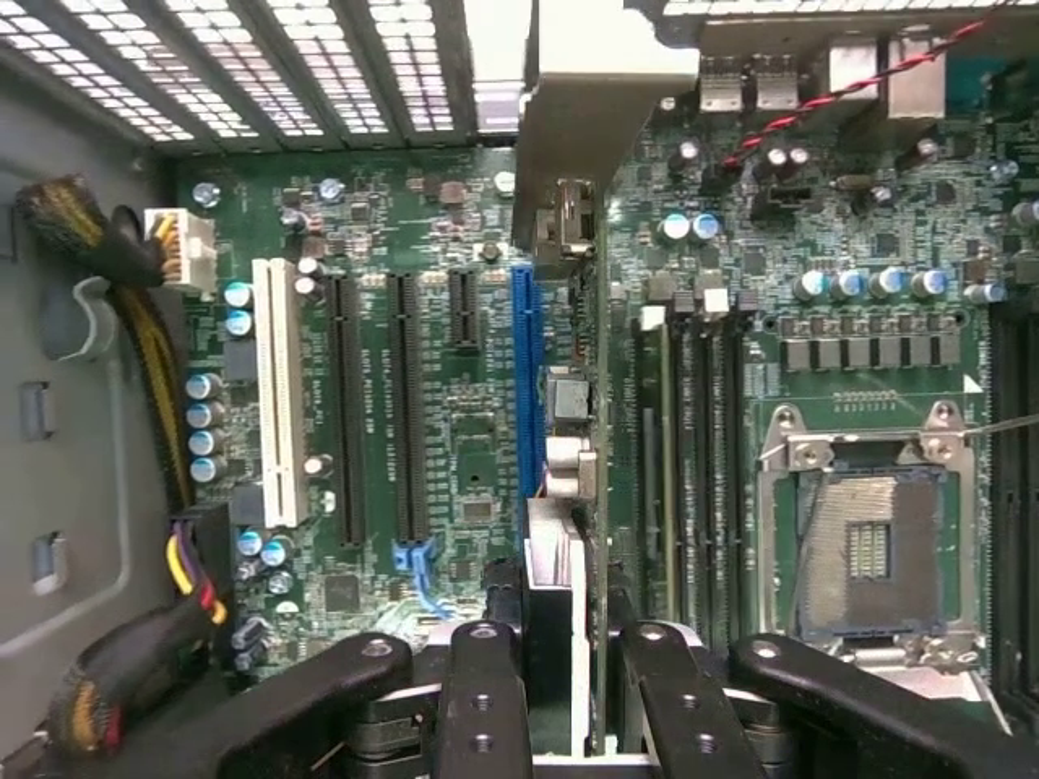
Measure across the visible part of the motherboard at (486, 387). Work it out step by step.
Real size: about 27.2 cm
Opposite edges: (189, 391), (990, 382)
Size in the image = sqrt((990 - 189)^2 + (391 - 382)^2) = 801 px
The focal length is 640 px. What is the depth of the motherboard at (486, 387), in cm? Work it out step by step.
Depth = focal length * real size / size in the image = 640 * 27.2 / 801 = 21.7 cm
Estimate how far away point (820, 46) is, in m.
0.191
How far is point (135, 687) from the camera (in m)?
0.154
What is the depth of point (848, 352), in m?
0.213
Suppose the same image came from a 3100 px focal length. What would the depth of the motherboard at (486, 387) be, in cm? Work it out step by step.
Depth = focal length * real size / size in the image = 3100 * 27.2 / 801 = 105.3 cm
